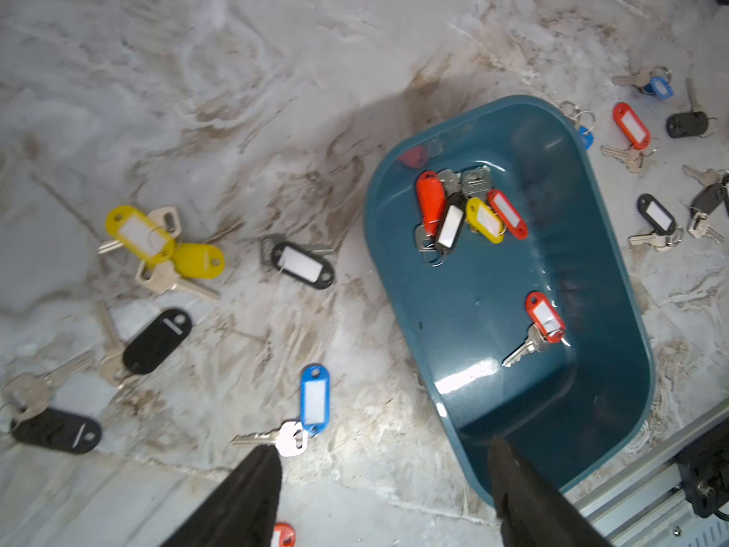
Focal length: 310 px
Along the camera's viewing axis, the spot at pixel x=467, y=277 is 25.3 centimetres out.
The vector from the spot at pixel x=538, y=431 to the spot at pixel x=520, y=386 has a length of 3.5 centimetres.
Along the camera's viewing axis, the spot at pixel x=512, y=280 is 25.9 centimetres out.
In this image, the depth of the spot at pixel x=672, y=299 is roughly 29.4 centimetres.
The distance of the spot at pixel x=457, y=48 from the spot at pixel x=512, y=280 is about 18.8 centimetres.
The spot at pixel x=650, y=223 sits 28.5 centimetres from the camera.
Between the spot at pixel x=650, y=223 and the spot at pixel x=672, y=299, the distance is 8.0 centimetres.
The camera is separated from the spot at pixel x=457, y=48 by 25.6 centimetres.
